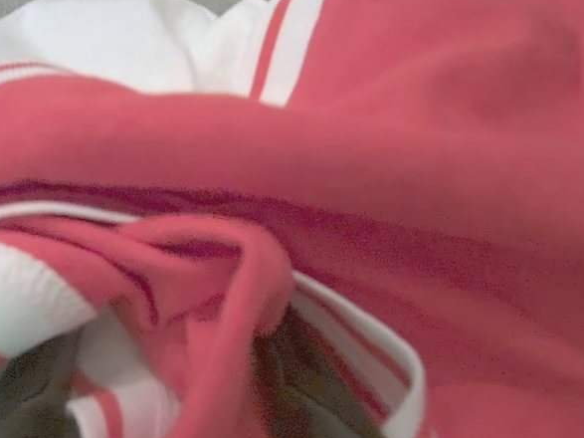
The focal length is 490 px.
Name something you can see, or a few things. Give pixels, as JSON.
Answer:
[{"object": "garment", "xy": [424, 141]}]

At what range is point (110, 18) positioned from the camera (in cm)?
13.4

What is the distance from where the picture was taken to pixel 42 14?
0.134 meters

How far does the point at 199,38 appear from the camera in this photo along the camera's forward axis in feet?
0.452

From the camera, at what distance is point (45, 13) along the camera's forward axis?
134 mm

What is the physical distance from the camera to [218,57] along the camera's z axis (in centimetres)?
13.2
